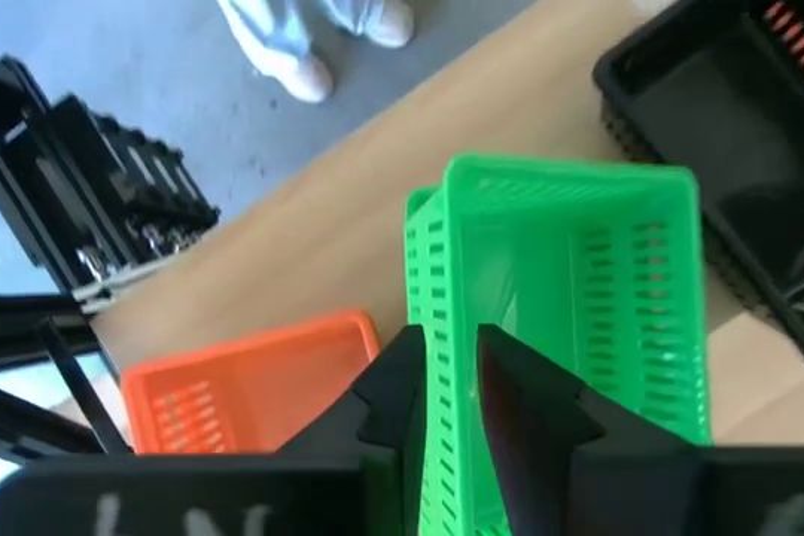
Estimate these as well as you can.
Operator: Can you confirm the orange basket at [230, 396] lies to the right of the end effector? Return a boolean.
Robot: False
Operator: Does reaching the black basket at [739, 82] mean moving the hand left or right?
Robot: Right
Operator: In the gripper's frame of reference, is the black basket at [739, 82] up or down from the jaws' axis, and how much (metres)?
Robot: 0.059 metres up
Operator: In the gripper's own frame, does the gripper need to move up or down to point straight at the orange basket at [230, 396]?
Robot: Down
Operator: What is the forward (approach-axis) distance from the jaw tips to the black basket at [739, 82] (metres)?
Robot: 0.168 metres
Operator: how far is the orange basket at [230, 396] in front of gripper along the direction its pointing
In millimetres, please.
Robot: 123 millimetres
